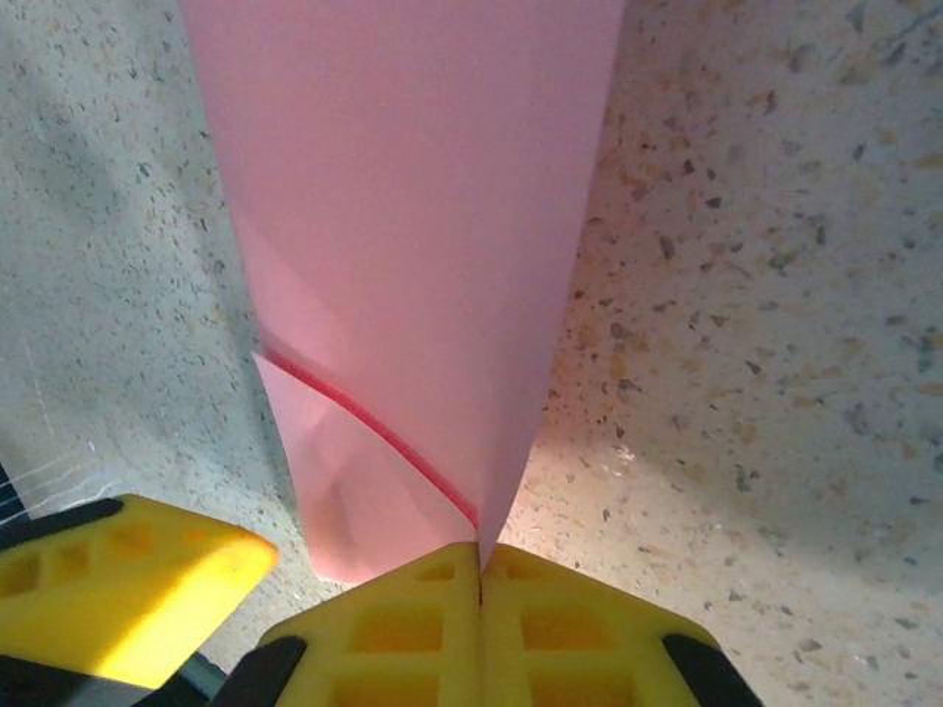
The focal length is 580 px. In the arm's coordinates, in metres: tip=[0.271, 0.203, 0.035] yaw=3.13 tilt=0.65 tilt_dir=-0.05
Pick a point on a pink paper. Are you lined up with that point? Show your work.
Pink paper: at (404, 143)
Spot straight below the gripper: (566, 488)
Offset right in the picture ≈ -0.036 m
Offset up in the picture ≈ 0.062 m
Picture right, in the arm's axes = (cos(yaw), sin(yaw)) = (cos(3.13), sin(3.13)) = (-1.000, 0.012)
Picture up, in the arm's axes = (-sin(yaw), cos(yaw)) = (-0.012, -1.000)
Move = offset right × picture right + offset up × picture up = -0.036 × (-1.000, 0.012) + 0.062 × (-0.012, -1.000) = (0.035, -0.062) m
Goal = tip + move = (0.271, 0.203) + (0.035, -0.062) = (0.306, 0.141) m
Length of the move = √(0.035² + (-0.062)²) = 0.071 m
Lined up (within 0.02 m)? 0.071 ≥ 0.02, so no
